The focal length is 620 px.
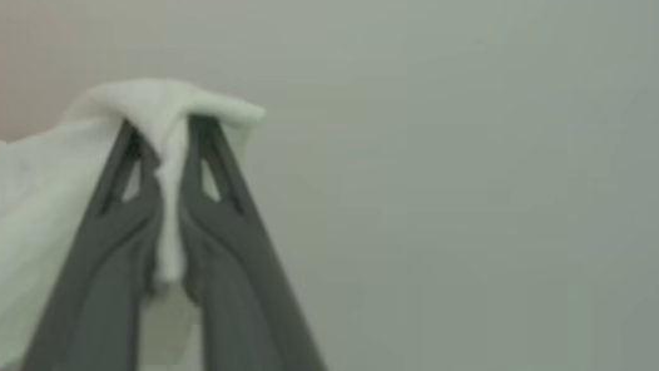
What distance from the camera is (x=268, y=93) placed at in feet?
0.923

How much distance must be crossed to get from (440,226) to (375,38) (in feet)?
0.328

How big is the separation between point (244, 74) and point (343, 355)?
17.4 centimetres

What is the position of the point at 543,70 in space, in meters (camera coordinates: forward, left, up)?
(0.274, -0.085, 0.048)

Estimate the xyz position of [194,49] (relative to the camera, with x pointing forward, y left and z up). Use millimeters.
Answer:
(270, 60, 61)

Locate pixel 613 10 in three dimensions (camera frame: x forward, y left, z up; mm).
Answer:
(261, -107, 68)

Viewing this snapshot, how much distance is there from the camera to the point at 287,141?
0.296 meters

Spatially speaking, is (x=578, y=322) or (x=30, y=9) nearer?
(x=30, y=9)

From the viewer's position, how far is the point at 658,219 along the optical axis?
31.2 cm

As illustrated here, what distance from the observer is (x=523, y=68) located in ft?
0.898

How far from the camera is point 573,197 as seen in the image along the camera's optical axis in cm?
30.7

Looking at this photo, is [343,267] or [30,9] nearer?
[30,9]

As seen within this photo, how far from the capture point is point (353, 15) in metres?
0.261

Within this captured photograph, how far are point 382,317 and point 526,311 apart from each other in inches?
2.68

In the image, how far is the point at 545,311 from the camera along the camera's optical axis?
0.343 meters

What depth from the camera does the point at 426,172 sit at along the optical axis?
30.2 centimetres

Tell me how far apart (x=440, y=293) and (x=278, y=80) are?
139mm

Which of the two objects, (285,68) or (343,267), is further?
(343,267)

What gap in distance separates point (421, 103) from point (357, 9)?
0.051 m

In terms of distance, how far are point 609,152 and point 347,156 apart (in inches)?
4.22

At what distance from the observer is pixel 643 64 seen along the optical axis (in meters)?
0.273
